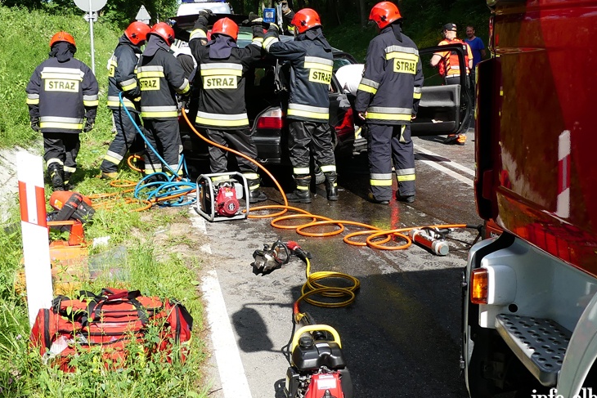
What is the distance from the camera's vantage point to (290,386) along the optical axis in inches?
124

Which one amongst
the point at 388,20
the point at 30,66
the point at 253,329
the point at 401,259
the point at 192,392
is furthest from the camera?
the point at 30,66

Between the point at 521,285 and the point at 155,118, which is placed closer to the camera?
the point at 521,285

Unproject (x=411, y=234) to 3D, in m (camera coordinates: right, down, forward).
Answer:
(1.09, 0.35, 6.14)

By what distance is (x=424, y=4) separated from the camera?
92.5 ft

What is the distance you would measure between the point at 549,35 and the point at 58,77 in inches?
264

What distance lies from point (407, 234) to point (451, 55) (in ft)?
18.6

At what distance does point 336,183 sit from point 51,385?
5.21 meters

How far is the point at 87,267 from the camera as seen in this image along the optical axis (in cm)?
509

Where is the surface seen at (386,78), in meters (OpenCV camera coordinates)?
(1.01, -1.38, 7.29)

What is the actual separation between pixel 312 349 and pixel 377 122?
4742 millimetres

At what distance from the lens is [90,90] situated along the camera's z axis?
8021 mm

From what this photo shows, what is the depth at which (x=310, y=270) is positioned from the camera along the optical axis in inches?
212

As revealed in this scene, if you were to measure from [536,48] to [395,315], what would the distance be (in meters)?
2.61

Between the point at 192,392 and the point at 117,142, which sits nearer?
the point at 192,392

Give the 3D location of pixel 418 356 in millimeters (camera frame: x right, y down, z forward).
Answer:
(733, 966, 3919)

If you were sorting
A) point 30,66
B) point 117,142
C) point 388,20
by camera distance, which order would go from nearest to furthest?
1. point 388,20
2. point 117,142
3. point 30,66

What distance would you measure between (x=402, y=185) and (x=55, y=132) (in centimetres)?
427

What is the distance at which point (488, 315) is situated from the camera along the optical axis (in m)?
2.58

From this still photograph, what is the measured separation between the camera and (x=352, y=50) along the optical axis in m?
31.3

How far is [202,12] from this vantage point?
26.4ft

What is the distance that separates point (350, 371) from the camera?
12.3 feet

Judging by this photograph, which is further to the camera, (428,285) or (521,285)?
(428,285)
